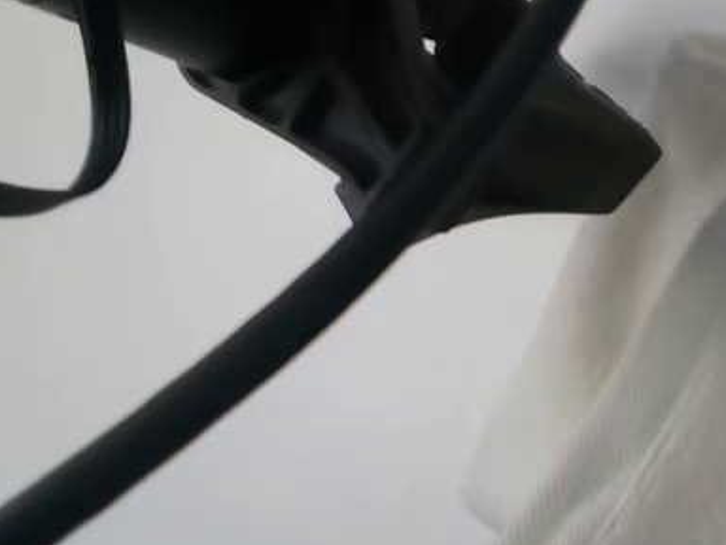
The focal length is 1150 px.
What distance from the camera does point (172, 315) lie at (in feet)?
1.396

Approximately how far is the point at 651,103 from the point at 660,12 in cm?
2.5

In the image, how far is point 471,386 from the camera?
324 mm

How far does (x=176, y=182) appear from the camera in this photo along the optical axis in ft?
1.432

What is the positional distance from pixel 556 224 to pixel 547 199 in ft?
0.173

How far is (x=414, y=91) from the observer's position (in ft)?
0.708

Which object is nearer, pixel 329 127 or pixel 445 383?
pixel 329 127

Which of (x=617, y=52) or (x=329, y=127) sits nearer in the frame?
(x=329, y=127)

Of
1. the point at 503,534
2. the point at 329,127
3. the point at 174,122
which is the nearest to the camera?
the point at 329,127

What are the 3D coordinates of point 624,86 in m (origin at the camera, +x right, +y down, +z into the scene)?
(0.070, -0.050, 0.307)

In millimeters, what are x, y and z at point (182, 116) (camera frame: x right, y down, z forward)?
(-67, -58, 441)

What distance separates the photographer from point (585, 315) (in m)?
0.299

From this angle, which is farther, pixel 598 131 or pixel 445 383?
pixel 445 383

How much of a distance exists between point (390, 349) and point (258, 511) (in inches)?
2.92

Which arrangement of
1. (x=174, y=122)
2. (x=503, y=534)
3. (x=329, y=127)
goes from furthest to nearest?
(x=174, y=122), (x=503, y=534), (x=329, y=127)

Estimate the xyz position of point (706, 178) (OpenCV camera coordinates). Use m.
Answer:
(0.085, -0.023, 0.282)

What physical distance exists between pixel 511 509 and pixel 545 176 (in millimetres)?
97

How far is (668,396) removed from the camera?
0.894 ft

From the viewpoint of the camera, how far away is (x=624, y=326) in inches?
11.45

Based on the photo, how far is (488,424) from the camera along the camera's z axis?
31.5 centimetres

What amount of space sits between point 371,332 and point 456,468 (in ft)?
0.176

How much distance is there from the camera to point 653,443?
0.271 m

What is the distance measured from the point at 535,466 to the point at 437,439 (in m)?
0.037
